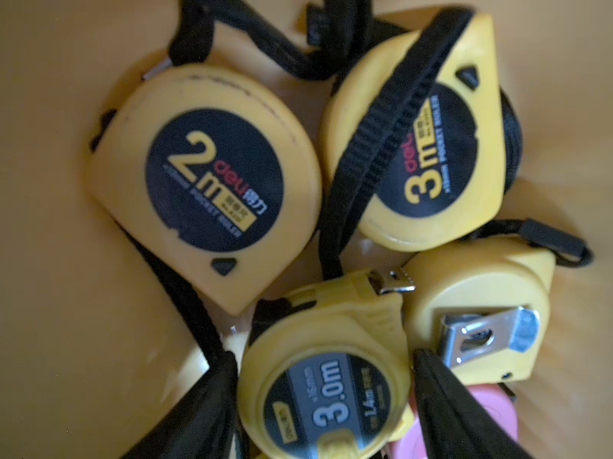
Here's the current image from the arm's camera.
Prompt: How far forward, along the gripper's axis, is the black strap at (381,131) from the tips of the jaws?
Response: 0.9cm

Prompt: how far is the black strap at (381,131) off the gripper centerline, left or right?
Response: 1.6cm to the right

Prompt: How far apart sideways are the gripper tips and the metal clip at (500,327), and in what direction?
Options: 6.3cm to the left | 6.3cm to the right
Response: 6.3cm to the right

Prompt: Tell me the distance between the camera and the metal clip at (500,327).
Options: 13.1cm | 9.2cm
Response: 9.2cm

